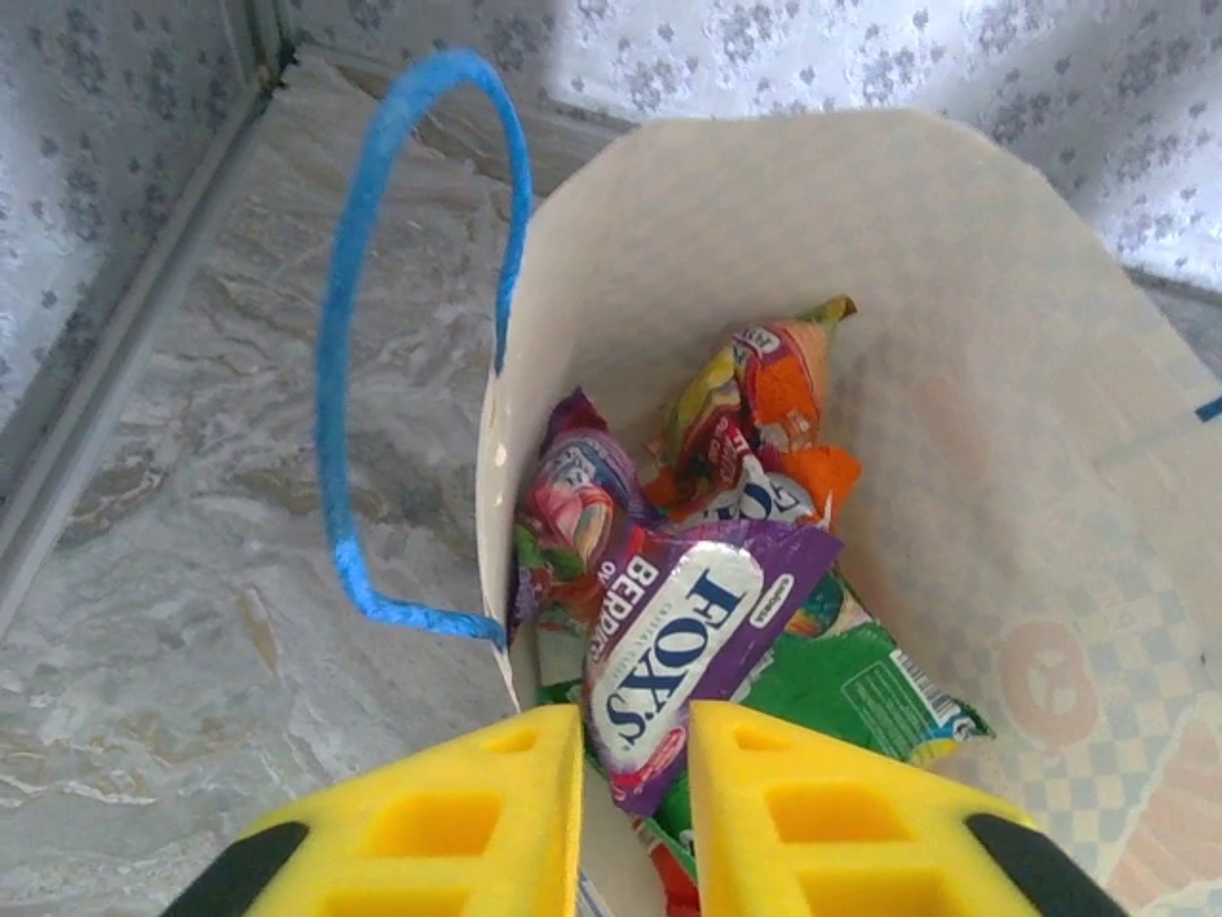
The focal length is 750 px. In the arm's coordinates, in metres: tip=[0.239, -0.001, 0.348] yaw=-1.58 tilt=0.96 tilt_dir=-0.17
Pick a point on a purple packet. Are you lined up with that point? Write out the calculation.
Purple packet: pixel (697, 631)
Going straight down, the gripper lands at: (485, 830)
Offset right in the picture ≈ 0.063 m
Offset up in the picture ≈ 0.063 m
Picture right, in the arm's axes = (cos(yaw), sin(yaw)) = (cos(-1.58), sin(-1.58)) = (-0.009, -1.000)
Picture up, in the arm's axes = (-sin(yaw), cos(yaw)) = (1.000, -0.009)
Move = offset right × picture right + offset up × picture up = 0.063 × (-0.009, -1.000) + 0.063 × (1.000, -0.009) = (0.062, -0.064) m
Target = tip + move = (0.239, -0.001) + (0.062, -0.064) = (0.301, -0.065) m
Distance to move = √(0.062² + (-0.064)²) = 0.089 m
Lined up (within 0.02 m)? 0.089 ≥ 0.02, so no
